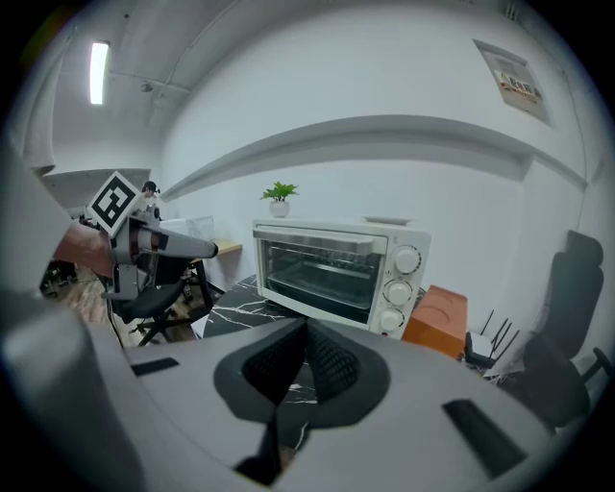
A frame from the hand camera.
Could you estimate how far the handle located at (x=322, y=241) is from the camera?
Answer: 25.2 cm
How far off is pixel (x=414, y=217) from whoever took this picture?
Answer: 62.8 cm
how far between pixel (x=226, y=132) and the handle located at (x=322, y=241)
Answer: 134.3 cm
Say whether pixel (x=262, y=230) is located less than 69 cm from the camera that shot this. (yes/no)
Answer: Yes
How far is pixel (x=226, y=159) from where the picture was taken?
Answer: 103.0 cm
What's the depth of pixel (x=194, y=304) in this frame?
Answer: 138.1 cm
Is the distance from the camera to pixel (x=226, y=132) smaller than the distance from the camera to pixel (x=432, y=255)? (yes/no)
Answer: No
